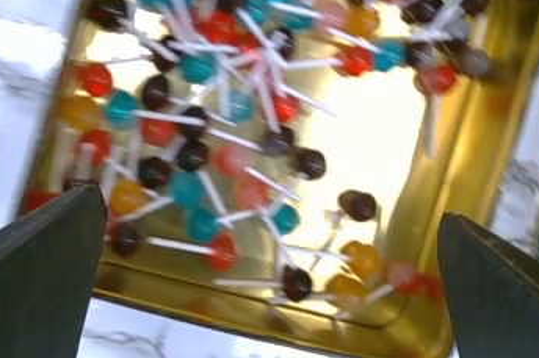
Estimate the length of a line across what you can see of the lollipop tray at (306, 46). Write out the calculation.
Physical size ≈ 17.5 cm
Edges: (74, 23), (509, 156)
Apparent size = √((509 - 74)² + (156 - 23)²) = 455 px
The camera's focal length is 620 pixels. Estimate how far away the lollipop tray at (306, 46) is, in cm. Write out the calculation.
Depth = focal length · physical size / apparent size = 620 · 17.5 / 455 = 23.8 cm
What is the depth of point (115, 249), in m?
0.245
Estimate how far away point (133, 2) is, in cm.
24.2
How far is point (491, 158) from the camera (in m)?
0.252
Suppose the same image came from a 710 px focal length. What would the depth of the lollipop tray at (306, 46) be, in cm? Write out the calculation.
Depth = focal length · physical size / apparent size = 710 · 17.5 / 455 = 27.3 cm
